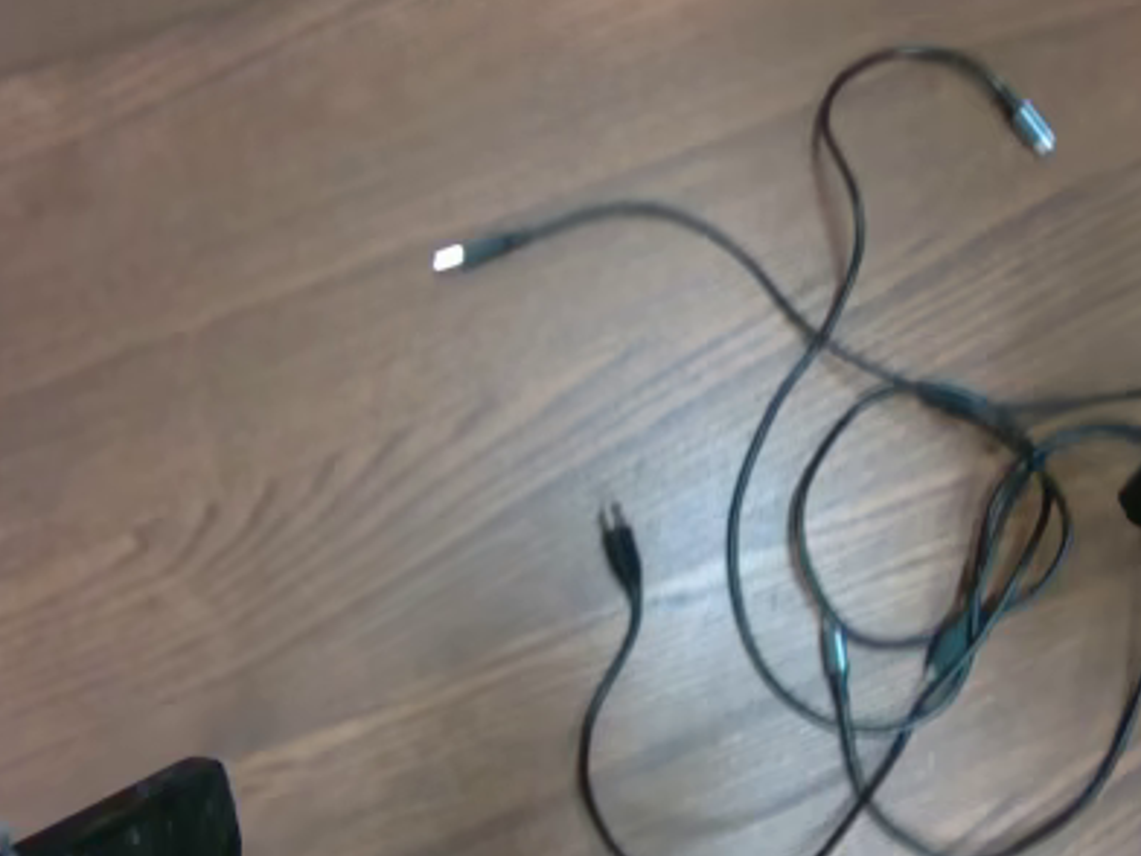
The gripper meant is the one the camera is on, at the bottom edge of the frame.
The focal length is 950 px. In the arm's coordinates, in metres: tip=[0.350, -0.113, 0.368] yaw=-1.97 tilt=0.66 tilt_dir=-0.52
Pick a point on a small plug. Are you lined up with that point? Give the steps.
Small plug: at (621, 540)
Where the gripper would land, going straight down: (633, 702)
Gap right in the image ≈ -0.008 m
Gap up in the image ≈ 0.079 m
Image right, in the arm's axes = (cos(yaw), sin(yaw)) = (cos(-1.97), sin(-1.97)) = (-0.389, -0.921)
Image up, in the arm's axes = (-sin(yaw), cos(yaw)) = (0.921, -0.389)
Move = gap right × image right + gap up × image up = -0.008 × (-0.389, -0.921) + 0.079 × (0.921, -0.389) = (0.076, -0.023) m
Target = tip + move = (0.350, -0.113) + (0.076, -0.023) = (0.426, -0.136) m
Distance to move = √(0.076² + (-0.023)²) = 0.079 m
Lined up (within 0.02 m)? 0.079 ≥ 0.02, so no
